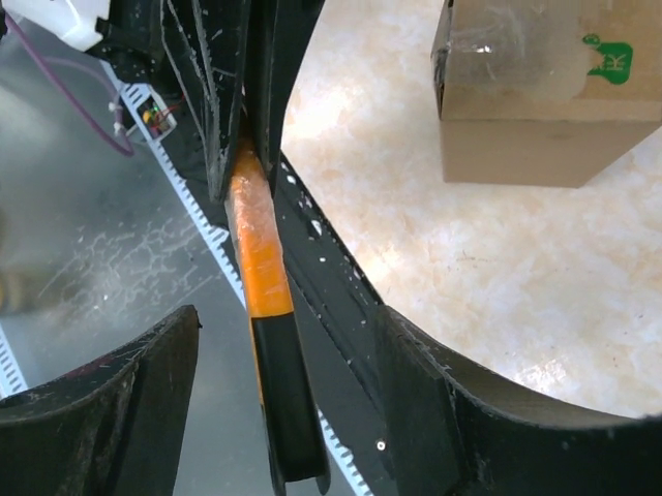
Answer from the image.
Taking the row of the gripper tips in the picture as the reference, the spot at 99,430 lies below it.
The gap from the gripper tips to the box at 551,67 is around 22.1 centimeters.
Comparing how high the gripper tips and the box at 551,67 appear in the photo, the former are lower.
